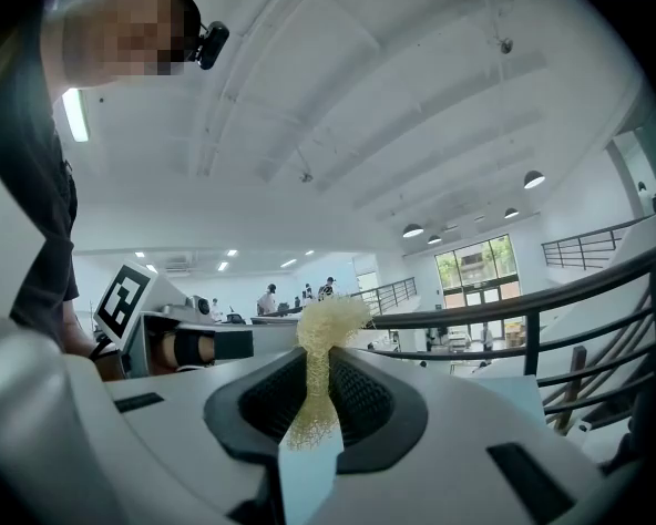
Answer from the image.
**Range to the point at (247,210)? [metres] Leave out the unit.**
2.923

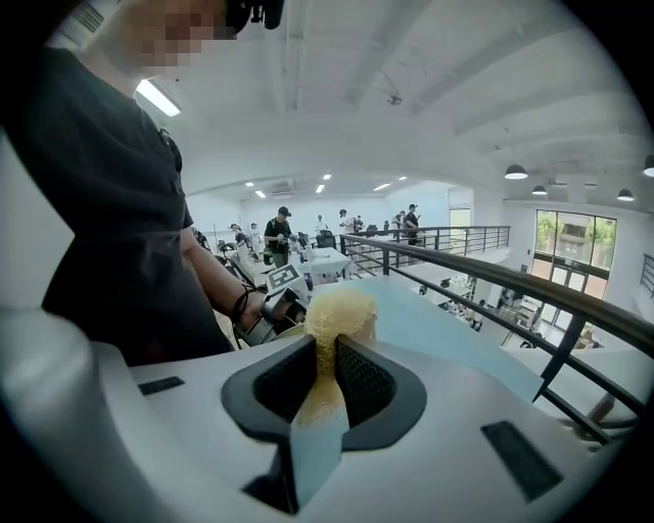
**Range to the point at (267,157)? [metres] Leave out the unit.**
2.487

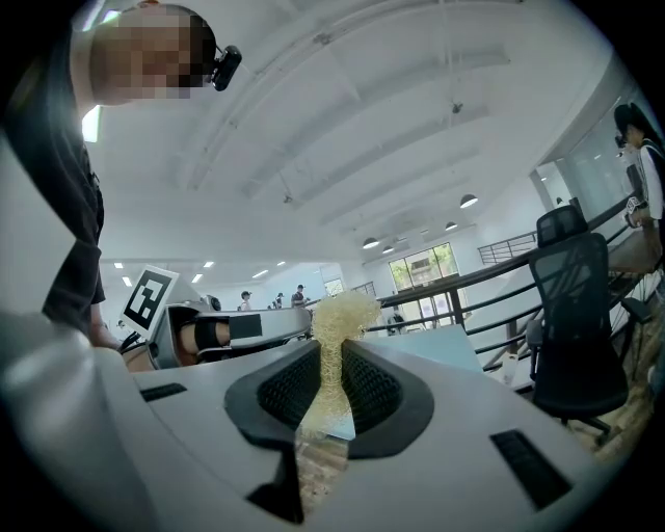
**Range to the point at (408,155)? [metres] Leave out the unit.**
3.114

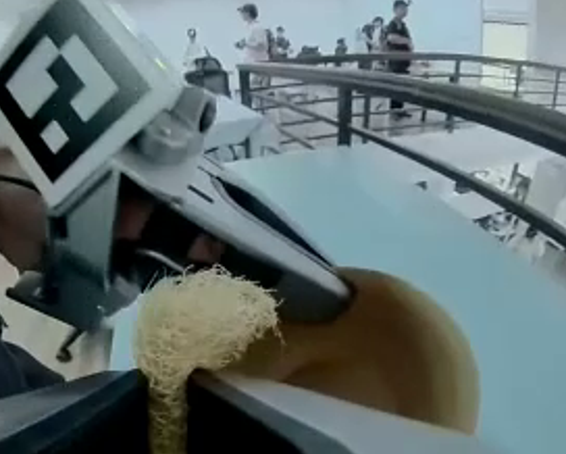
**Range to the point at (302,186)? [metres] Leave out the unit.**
0.947

